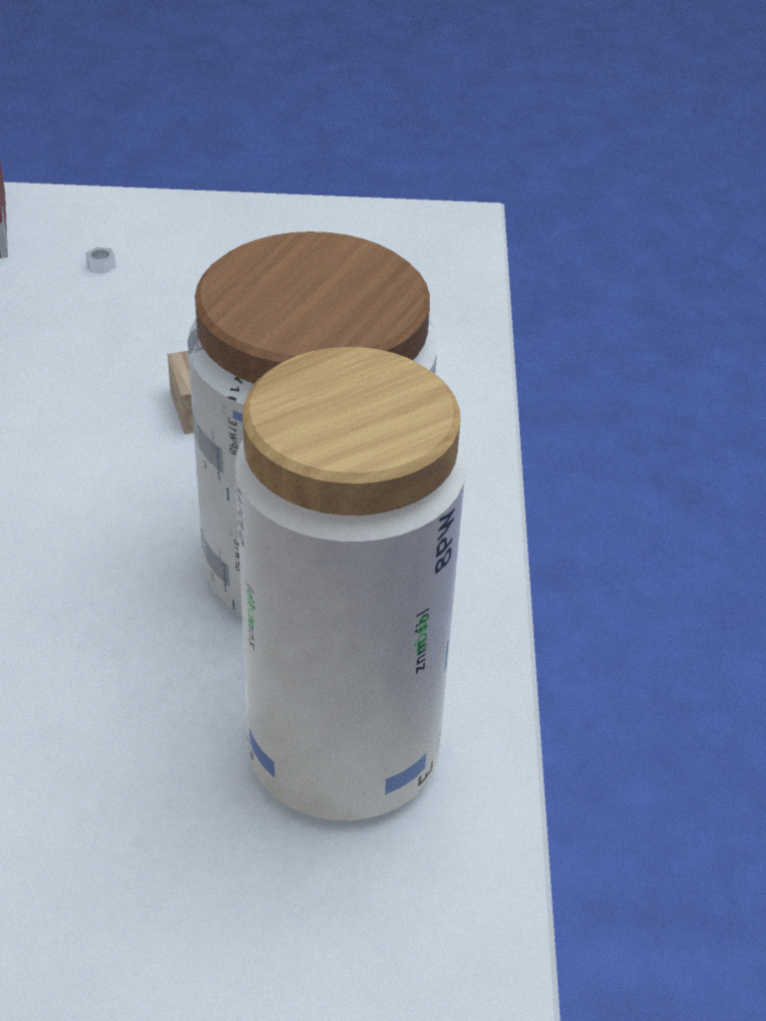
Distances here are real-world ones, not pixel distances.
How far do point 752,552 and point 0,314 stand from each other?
122.1 centimetres

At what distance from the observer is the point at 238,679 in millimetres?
515

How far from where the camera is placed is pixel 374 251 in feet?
1.626

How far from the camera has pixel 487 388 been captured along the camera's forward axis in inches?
25.49

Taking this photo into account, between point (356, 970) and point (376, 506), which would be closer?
point (376, 506)

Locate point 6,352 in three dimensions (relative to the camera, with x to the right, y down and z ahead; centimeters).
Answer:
(-17.0, -7.1, 65.6)

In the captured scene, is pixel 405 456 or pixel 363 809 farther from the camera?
pixel 363 809

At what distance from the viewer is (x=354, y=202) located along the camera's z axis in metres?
0.764

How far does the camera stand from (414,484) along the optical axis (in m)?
0.380

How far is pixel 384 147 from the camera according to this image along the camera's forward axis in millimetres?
2437

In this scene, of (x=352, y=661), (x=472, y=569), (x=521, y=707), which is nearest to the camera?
(x=352, y=661)

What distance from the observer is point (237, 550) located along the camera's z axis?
509mm

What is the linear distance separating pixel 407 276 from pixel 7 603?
0.635 ft

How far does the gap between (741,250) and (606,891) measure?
3.922ft

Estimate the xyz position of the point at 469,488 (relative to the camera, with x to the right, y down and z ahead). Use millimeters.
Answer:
(35, -9, 596)

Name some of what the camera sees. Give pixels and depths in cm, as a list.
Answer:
- nut (101,260): 70.2 cm

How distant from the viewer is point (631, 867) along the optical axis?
4.553ft

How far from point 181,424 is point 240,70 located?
215.9cm
